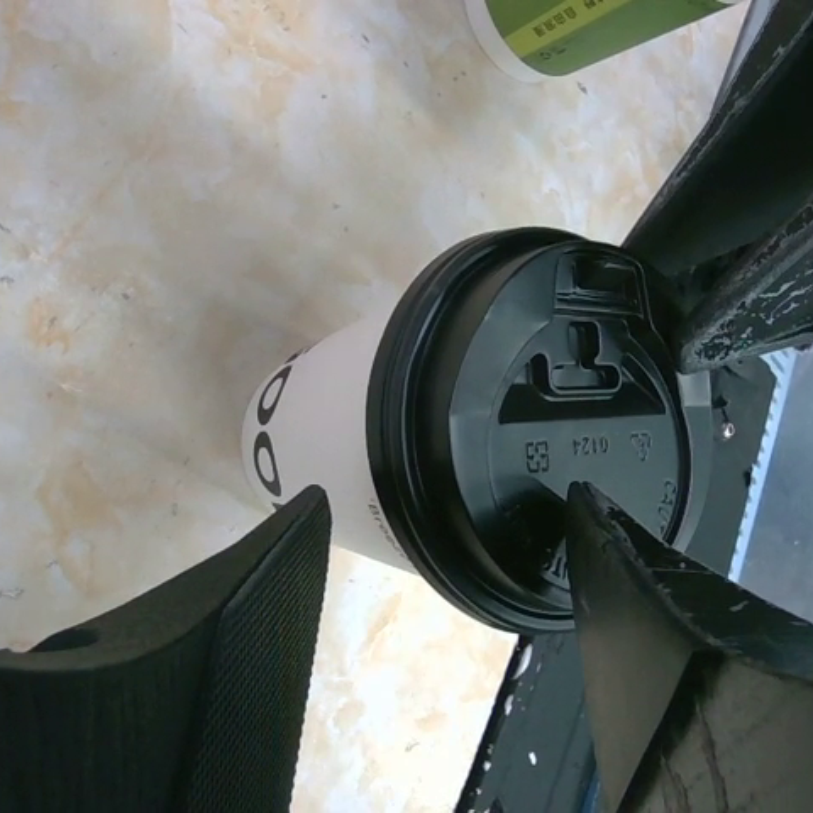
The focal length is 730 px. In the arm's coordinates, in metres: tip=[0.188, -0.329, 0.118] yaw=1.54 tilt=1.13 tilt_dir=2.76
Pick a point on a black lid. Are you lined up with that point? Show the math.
Black lid: at (522, 380)
Where the gripper would land, going straight down: (447, 501)
Gap right in the image ≈ 0.009 m
Gap up in the image ≈ 0.024 m
Image right, in the arm's axes = (cos(yaw), sin(yaw)) = (cos(1.54), sin(1.54)) = (0.031, 1.000)
Image up, in the arm's axes = (-sin(yaw), cos(yaw)) = (-1.000, 0.031)
Move = gap right × image right + gap up × image up = 0.009 × (0.031, 1.000) + 0.024 × (-1.000, 0.031) = (-0.024, 0.010) m
New position = tip + move = (0.188, -0.329) + (-0.024, 0.010) = (0.164, -0.319) m
Length of the move = √((-0.024)² + 0.010²) = 0.026 m
Lined up (within 0.02 m)? 0.026 ≥ 0.02, so no
